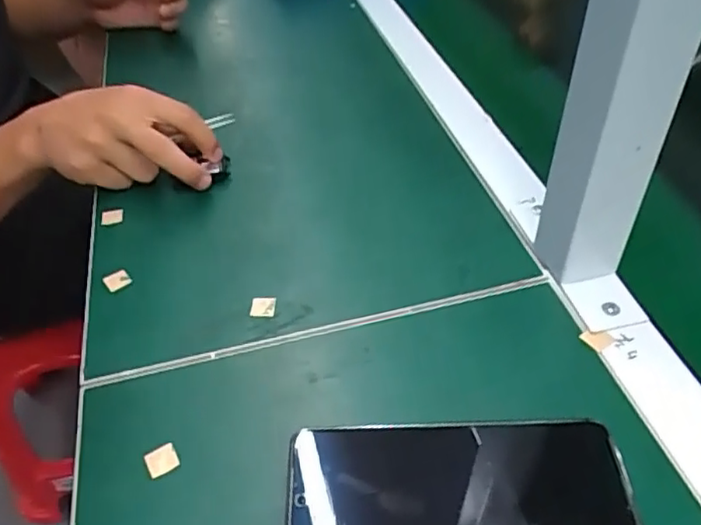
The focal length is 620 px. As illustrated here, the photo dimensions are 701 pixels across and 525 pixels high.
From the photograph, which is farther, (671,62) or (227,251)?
(227,251)

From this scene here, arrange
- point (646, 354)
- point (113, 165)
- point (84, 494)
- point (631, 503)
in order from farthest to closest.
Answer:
point (113, 165) → point (646, 354) → point (84, 494) → point (631, 503)

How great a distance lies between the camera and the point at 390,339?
0.38m

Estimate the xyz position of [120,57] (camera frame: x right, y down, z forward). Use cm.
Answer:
(-28.2, -25.2, 75.7)

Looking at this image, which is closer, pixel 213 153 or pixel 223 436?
pixel 223 436

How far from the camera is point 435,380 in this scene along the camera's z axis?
0.37 m

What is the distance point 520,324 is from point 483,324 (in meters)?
0.02

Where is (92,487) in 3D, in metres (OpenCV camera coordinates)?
(-0.135, 0.117, 0.323)

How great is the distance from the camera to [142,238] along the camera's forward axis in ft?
1.53

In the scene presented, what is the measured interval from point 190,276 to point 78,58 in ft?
4.37

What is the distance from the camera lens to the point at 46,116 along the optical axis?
485mm

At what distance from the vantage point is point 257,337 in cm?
38.3

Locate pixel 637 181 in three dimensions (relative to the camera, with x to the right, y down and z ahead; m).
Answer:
(0.161, -0.046, 0.347)

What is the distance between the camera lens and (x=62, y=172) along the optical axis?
0.49m

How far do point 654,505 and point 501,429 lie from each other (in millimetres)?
78

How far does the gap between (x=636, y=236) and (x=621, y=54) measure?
1.033 ft

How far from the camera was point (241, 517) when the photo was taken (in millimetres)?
300

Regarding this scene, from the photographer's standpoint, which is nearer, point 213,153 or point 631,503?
point 631,503

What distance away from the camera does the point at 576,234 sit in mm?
368

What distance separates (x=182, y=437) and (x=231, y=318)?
0.09 m

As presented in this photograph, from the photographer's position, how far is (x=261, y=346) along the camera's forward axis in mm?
381

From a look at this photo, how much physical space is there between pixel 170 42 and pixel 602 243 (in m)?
0.54

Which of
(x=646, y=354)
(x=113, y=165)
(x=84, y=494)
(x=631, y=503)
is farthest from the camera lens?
(x=113, y=165)
